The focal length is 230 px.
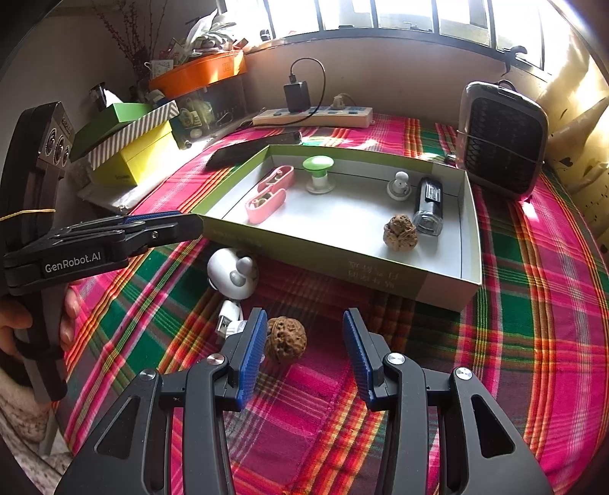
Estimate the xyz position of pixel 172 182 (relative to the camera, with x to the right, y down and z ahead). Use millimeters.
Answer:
(-230, -128, 353)

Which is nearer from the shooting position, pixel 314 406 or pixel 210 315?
pixel 314 406

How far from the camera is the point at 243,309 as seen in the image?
169 millimetres

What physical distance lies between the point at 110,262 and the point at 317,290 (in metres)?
0.136

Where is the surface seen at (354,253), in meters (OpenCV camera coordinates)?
(0.032, -0.002, 0.141)

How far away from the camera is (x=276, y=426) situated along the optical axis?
11.1cm

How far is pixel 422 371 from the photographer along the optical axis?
0.068 meters

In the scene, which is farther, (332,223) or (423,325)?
(332,223)

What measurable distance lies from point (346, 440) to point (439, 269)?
139mm

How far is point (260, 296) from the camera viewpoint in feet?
0.573

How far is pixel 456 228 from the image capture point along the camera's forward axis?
7.28 inches

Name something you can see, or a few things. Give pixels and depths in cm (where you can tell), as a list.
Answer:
- box [380,273]: 14.5 cm
- plaid worktop [533,305]

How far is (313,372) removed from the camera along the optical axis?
0.132m

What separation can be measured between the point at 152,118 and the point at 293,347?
498mm

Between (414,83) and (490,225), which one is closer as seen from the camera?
(490,225)

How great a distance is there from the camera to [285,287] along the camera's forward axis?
0.177m

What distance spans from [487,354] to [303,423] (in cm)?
12.9

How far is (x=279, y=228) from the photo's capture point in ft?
0.723
